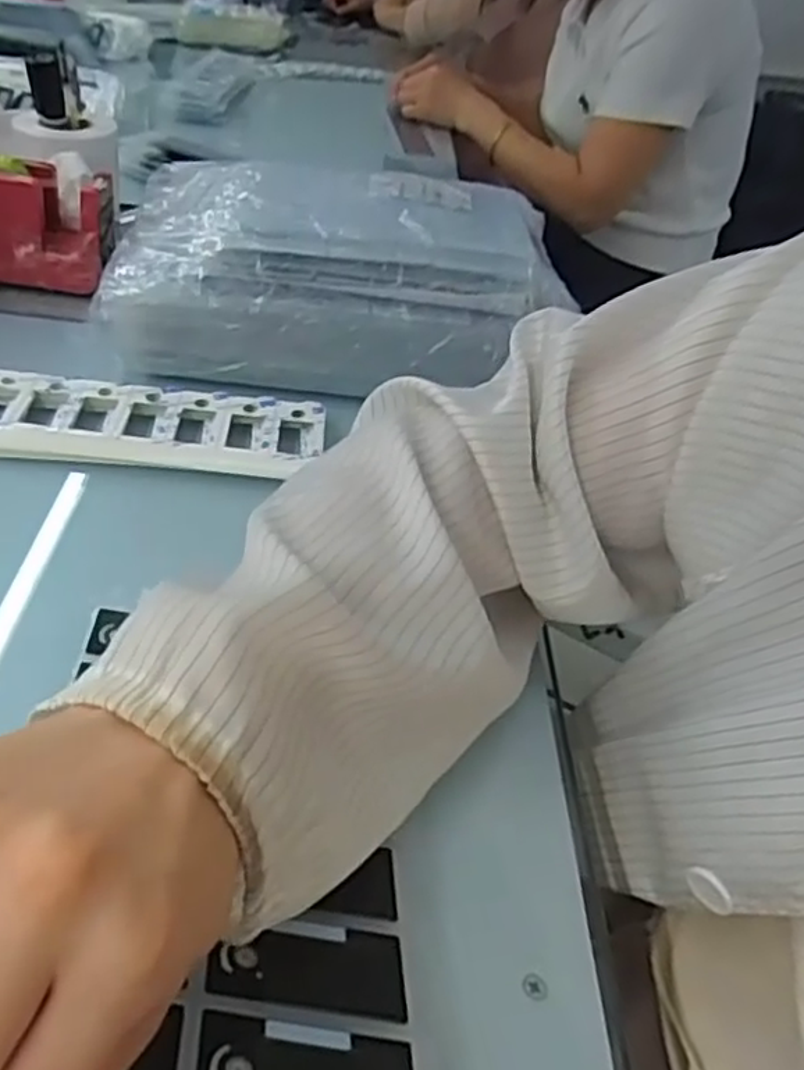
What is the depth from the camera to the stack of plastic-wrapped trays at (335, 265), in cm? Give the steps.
Edges: (106, 268), (576, 308)
Physical span across the line of sight ≈ 32.2 cm
Apparent span = sqrt((576 - 106)^2 + (308 - 268)^2) = 472 px
Focal length ≈ 860 px
Depth = focal length * physical span / apparent span = 860 * 32.2 / 472 = 58.7 cm
